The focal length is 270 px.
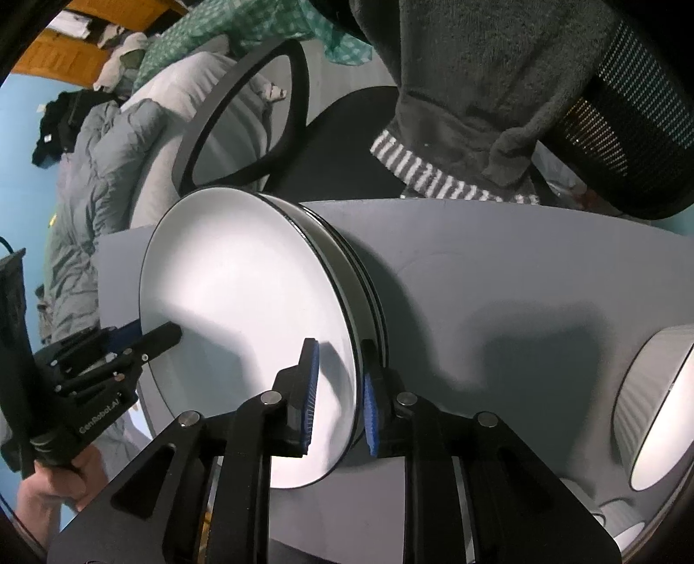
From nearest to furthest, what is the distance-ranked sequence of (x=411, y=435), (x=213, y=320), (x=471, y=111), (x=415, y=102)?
(x=411, y=435) → (x=213, y=320) → (x=471, y=111) → (x=415, y=102)

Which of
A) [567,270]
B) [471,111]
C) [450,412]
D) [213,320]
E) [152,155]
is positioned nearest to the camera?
[567,270]

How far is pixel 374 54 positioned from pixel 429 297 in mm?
1067

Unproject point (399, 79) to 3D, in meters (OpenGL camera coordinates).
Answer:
(0.081, 0.274, -0.276)

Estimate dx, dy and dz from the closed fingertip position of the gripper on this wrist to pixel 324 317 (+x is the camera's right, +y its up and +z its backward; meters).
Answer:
(-0.009, 0.018, -0.017)

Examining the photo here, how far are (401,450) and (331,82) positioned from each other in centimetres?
110.6

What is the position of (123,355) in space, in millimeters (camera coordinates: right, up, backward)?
(-135, -45, -124)

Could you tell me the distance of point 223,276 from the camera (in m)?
0.178

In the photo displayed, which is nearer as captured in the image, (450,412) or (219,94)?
(450,412)

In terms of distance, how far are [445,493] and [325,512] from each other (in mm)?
245

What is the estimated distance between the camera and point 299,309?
160 mm

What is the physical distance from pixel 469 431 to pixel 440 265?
0.101 meters

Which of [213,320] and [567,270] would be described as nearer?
[567,270]

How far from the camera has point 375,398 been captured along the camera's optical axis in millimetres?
83

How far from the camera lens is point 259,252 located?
0.163 meters

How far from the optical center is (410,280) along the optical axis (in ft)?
0.506

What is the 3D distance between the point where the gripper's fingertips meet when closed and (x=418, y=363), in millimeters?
57

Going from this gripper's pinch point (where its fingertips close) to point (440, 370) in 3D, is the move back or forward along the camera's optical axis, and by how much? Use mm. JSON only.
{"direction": "forward", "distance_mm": 23}

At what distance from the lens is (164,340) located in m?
0.161

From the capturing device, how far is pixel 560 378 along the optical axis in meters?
0.123

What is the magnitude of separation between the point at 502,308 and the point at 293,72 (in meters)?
0.416

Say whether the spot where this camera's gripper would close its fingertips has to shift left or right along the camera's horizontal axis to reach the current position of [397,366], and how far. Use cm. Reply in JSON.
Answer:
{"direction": "right", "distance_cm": 3.6}

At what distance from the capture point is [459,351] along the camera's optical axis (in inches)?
5.80

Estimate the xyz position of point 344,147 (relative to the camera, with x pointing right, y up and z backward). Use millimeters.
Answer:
(9, 211, -377)

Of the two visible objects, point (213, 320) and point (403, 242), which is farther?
point (213, 320)

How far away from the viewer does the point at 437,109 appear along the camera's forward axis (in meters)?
0.279

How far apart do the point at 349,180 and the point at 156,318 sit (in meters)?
0.317
